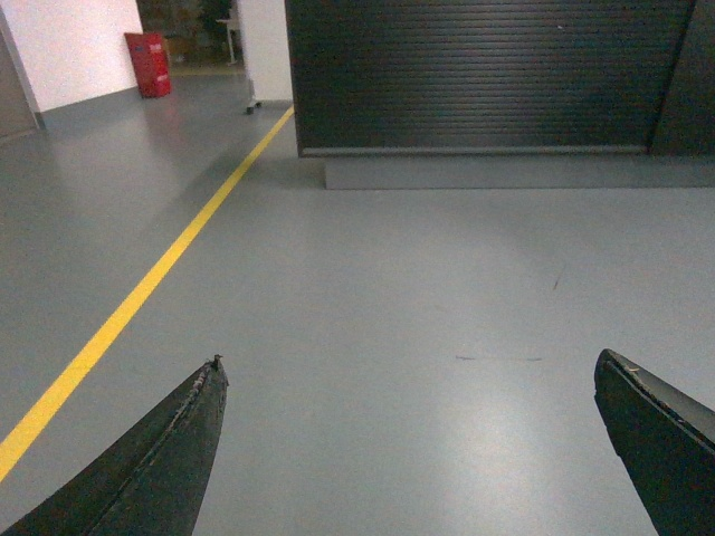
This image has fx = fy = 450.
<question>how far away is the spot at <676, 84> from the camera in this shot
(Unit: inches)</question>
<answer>approx. 58.1 inches</answer>
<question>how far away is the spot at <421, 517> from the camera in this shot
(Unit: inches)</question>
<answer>approx. 25.7 inches</answer>
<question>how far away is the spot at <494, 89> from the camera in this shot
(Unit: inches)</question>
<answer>approx. 60.6 inches</answer>
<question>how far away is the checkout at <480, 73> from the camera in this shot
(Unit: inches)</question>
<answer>approx. 59.6 inches</answer>
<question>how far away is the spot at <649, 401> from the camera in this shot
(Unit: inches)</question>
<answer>approx. 3.2 inches</answer>
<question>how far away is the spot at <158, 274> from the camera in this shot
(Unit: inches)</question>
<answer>approx. 51.7 inches</answer>
